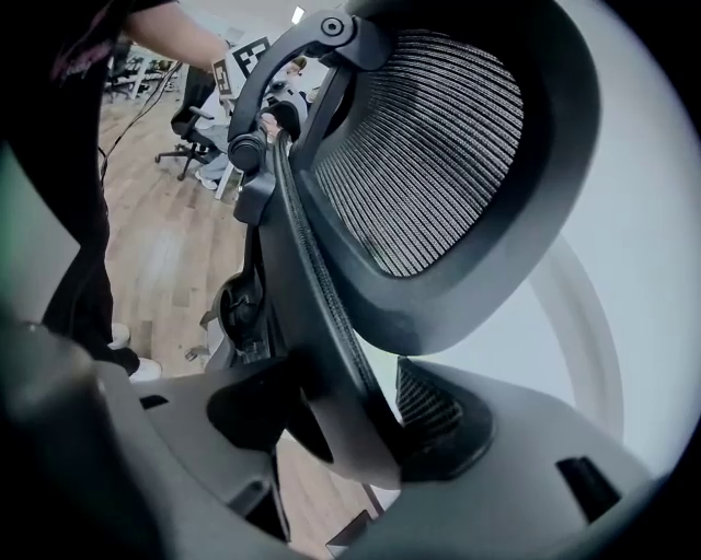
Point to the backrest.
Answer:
[428, 152]

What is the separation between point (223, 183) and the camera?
1.192 metres

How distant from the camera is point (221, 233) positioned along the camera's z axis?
112.3 centimetres

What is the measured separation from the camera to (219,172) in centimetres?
116.4
